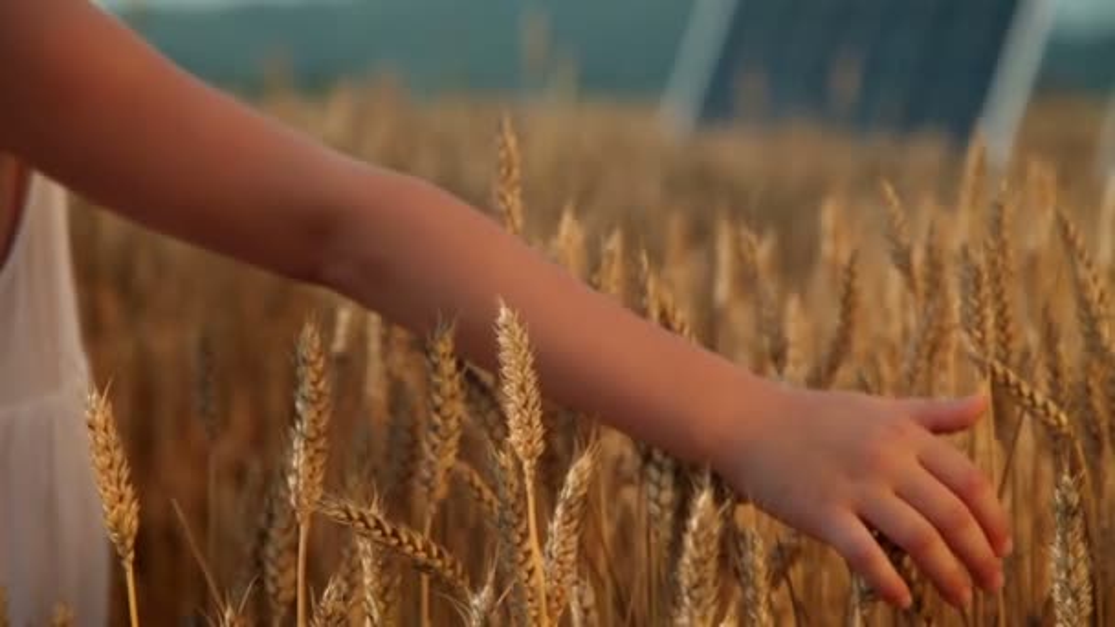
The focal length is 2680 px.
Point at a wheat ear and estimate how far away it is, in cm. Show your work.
Pixel: (567, 532)
Opposite edges: (551, 618), (593, 440)
Span in pixels = √((593 − 551)² + (618 − 440)²) = 183 px
True span ≈ 8.0 cm
Distance from the camera = focal length × true span / span in pixels = 2680 × 8.0 / 183 = 117.2 cm
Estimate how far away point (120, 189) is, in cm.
141.3
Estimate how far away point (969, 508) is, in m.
1.337
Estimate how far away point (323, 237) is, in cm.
143.2
